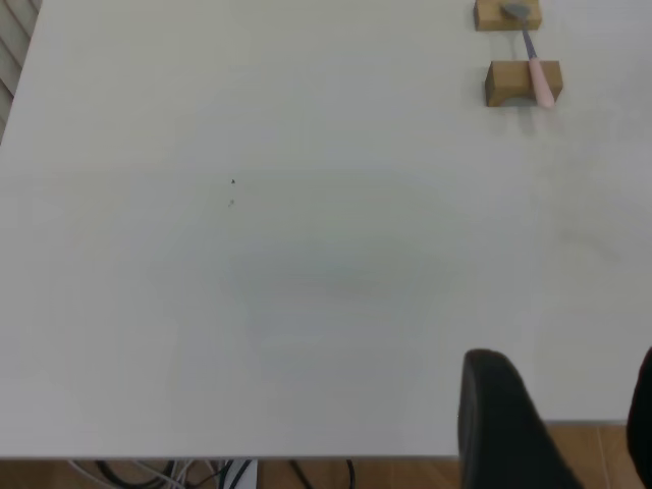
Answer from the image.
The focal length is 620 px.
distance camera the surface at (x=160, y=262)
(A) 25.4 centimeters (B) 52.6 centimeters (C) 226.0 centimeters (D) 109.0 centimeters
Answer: B
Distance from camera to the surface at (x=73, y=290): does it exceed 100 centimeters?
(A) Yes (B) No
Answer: B
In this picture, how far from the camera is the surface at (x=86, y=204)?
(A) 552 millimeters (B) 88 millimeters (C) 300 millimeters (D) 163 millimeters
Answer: A
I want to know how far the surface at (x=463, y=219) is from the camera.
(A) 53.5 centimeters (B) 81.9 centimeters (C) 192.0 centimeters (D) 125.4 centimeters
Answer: A
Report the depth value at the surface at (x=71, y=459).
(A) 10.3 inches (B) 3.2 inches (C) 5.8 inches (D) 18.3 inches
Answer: D
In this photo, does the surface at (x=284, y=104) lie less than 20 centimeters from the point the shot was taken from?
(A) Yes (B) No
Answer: B
